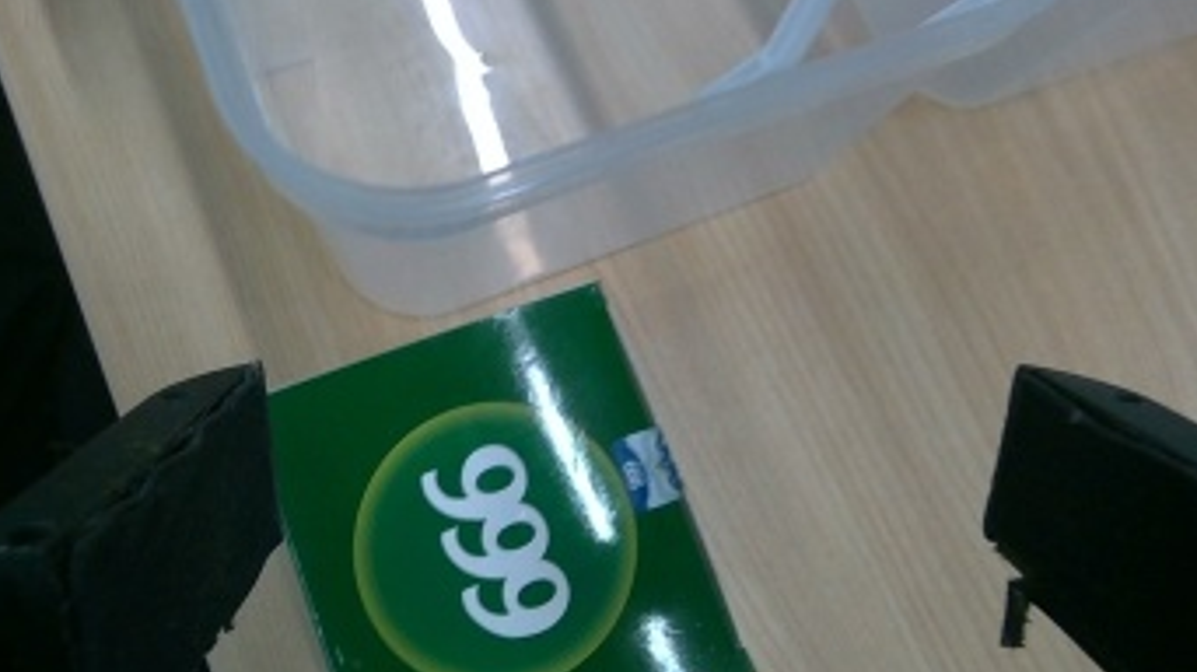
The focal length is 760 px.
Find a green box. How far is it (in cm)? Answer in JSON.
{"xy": [523, 624], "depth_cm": 14.2}
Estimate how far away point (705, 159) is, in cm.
24.3
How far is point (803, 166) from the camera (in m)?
0.25
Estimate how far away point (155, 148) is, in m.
0.23
